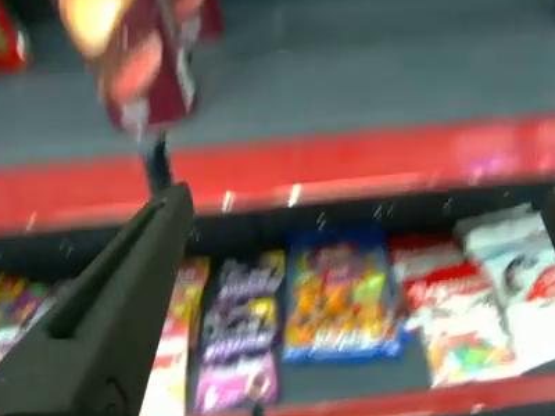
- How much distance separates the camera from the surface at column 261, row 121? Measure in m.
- Approx. 0.333 m.
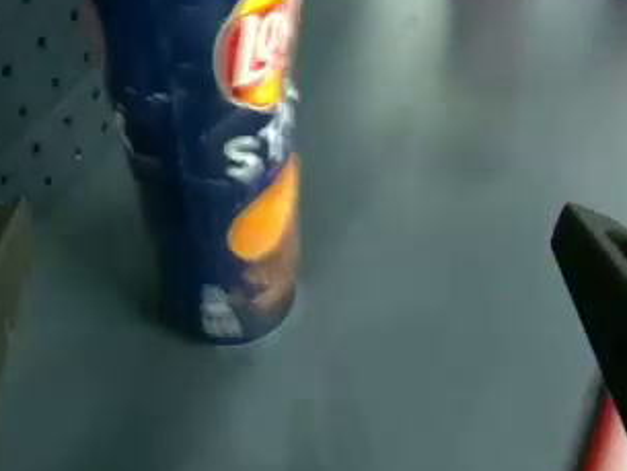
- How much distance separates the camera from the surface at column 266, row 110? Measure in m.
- Approx. 0.212 m.
